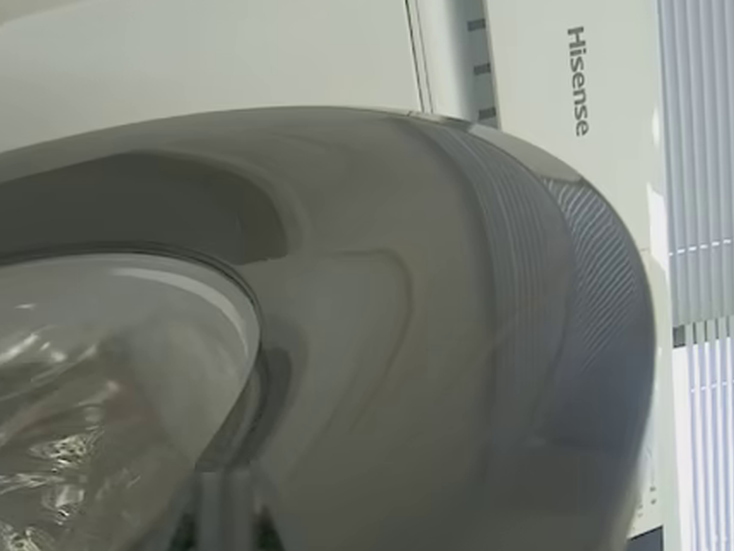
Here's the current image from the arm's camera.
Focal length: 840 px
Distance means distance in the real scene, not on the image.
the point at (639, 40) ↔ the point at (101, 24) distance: 28.7 cm
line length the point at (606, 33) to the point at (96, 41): 27.2 cm
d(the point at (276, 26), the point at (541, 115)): 15.3 cm
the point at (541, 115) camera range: 50.0 cm
